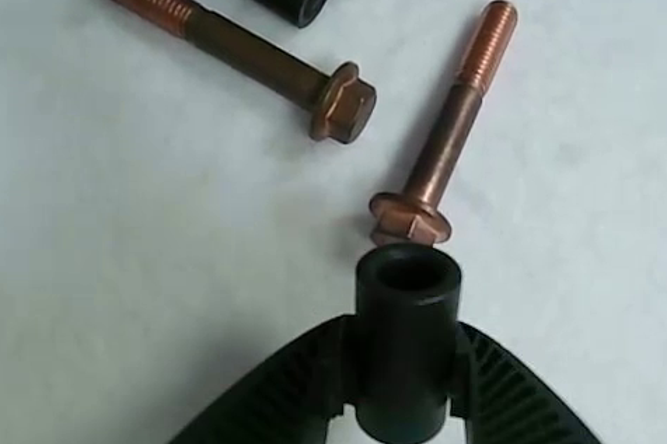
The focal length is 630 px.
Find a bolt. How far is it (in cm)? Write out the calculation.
Position in the image: (341, 101)
Edges: (127, 9), (369, 117)
Span in the image = √((369 − 127)² + (117 − 9)²) = 265 px
Actual span ≈ 6.8 cm
Distance from the camera = focal length × actual span / span in the image = 630 × 6.8 / 265 = 16.2 cm
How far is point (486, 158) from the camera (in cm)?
17.2
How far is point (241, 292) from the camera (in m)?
0.157
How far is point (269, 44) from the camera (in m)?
0.163
